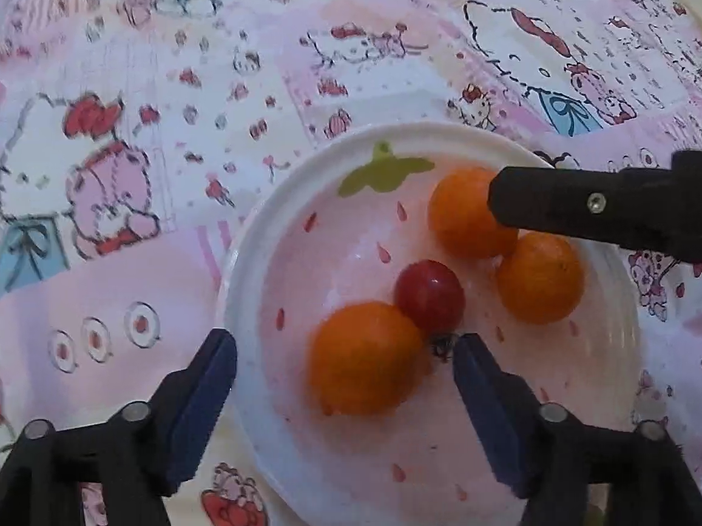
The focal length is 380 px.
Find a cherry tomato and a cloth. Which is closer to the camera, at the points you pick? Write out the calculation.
Cherry tomato: pixel (430, 296), depth ≈ 14.6 cm
Cloth: pixel (127, 79), depth ≈ 18.0 cm
Depths: 14.6 < 18.0
Closer to the camera: cherry tomato
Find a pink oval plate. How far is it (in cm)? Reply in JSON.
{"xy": [403, 485], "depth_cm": 12.9}
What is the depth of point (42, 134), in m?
0.159
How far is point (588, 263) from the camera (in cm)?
16.9
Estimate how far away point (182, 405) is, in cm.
7.5
